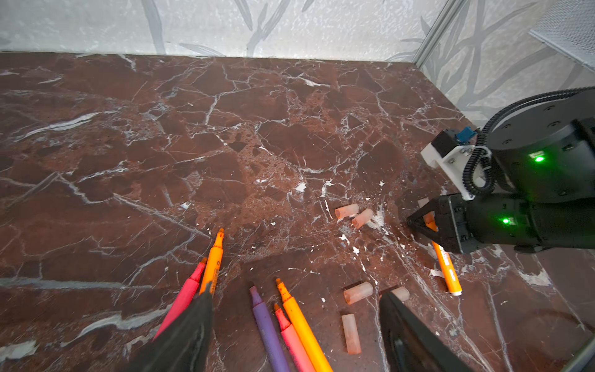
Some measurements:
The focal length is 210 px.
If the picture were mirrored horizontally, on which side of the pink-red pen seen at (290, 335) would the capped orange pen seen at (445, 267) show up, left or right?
left
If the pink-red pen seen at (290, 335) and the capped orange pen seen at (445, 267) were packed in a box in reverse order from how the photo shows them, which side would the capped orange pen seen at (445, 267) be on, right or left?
left
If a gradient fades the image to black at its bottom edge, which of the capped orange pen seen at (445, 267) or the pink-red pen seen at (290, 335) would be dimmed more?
the pink-red pen
